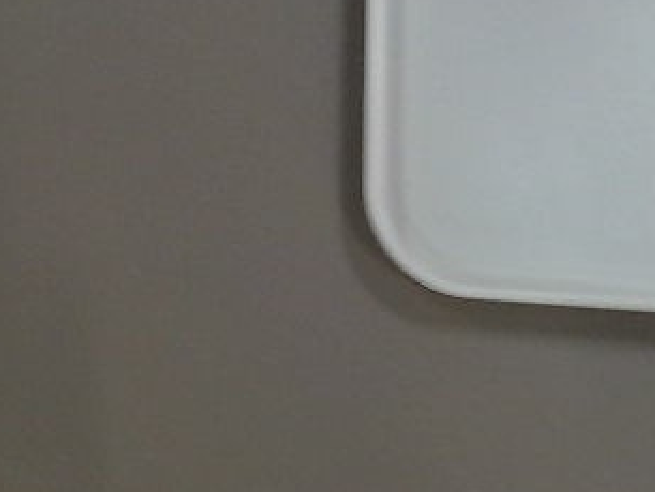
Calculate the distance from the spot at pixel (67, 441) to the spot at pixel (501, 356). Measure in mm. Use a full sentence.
The direct distance between the spot at pixel (67, 441) and the spot at pixel (501, 356) works out to 144 mm.
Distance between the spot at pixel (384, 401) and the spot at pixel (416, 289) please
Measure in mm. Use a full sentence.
The 3D distance between the spot at pixel (384, 401) and the spot at pixel (416, 289) comes to 40 mm.
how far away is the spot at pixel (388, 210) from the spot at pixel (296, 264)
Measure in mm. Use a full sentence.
The 3D distance between the spot at pixel (296, 264) and the spot at pixel (388, 210) comes to 36 mm.
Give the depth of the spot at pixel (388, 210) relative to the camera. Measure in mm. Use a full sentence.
The camera is separated from the spot at pixel (388, 210) by 337 mm.
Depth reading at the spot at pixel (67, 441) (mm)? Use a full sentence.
The z-distance from the camera to the spot at pixel (67, 441) is 302 mm.
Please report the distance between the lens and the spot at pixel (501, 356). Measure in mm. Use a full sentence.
The camera is separated from the spot at pixel (501, 356) by 332 mm.
